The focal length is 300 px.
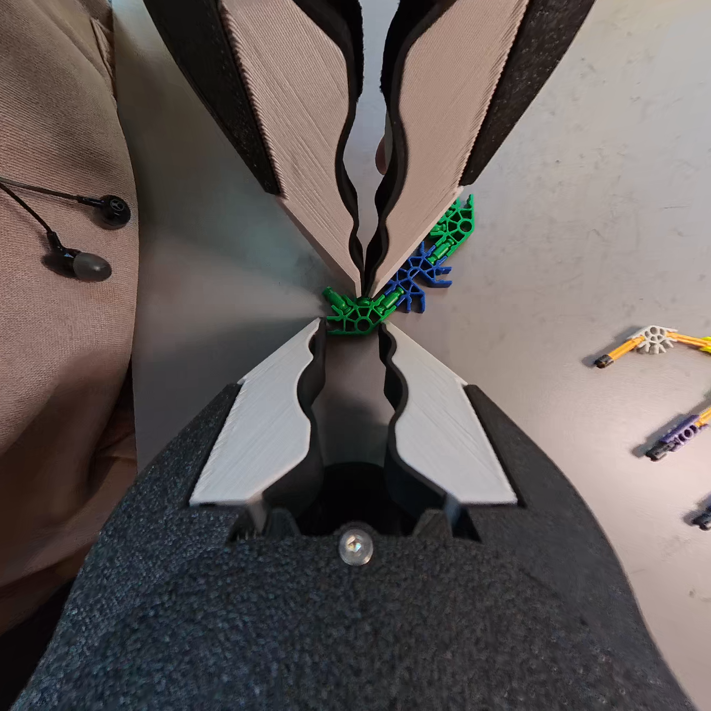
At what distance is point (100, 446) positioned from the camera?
0.531 feet

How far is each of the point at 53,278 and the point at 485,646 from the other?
0.587 ft

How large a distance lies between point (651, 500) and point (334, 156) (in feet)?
0.66

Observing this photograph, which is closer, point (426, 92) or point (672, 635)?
point (426, 92)

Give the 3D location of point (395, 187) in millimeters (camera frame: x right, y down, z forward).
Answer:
(12, -52, 92)

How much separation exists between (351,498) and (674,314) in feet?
0.63

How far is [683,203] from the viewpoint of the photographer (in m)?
0.16

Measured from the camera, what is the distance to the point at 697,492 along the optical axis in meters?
0.14

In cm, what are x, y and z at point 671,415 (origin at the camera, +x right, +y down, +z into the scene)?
(15.7, 3.0, 14.8)

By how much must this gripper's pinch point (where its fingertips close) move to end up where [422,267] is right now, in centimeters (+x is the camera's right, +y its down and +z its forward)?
(3.6, -3.3, 0.7)

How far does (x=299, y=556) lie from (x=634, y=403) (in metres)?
0.18

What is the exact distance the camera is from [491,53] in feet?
0.22

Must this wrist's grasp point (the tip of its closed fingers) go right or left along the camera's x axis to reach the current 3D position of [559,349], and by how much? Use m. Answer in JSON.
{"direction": "right", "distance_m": 0.105}

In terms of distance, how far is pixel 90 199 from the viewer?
0.13 meters

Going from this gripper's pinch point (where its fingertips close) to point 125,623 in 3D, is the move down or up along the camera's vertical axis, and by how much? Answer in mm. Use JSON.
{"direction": "down", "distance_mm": 53}

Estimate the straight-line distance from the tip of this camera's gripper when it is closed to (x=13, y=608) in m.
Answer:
0.25

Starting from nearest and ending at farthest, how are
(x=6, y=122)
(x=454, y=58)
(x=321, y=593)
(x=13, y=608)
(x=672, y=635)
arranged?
1. (x=321, y=593)
2. (x=454, y=58)
3. (x=6, y=122)
4. (x=672, y=635)
5. (x=13, y=608)

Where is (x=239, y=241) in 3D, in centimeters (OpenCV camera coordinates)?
(-6.4, -6.3, 16.4)

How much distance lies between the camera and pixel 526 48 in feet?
0.22

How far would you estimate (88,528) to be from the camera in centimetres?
15.4

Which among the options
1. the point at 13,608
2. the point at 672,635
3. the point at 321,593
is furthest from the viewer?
the point at 13,608

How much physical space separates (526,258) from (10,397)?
0.793 feet

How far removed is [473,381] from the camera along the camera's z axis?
15.2cm

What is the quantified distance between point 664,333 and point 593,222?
0.224ft

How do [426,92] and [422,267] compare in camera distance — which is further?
[422,267]

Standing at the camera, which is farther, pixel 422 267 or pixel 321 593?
pixel 422 267

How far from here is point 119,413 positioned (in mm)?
163
